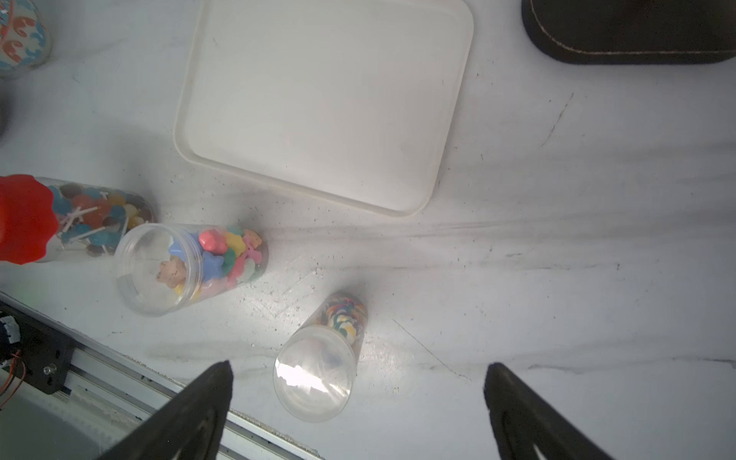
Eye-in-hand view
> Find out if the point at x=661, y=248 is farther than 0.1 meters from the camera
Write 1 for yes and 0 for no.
1
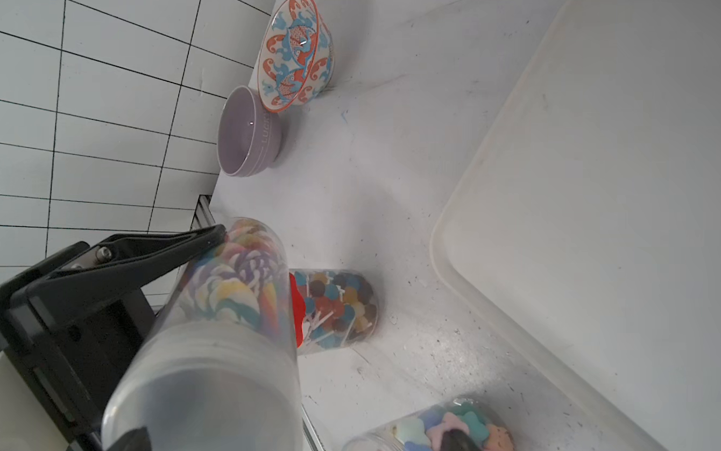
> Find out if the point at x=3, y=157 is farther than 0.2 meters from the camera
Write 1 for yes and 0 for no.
1
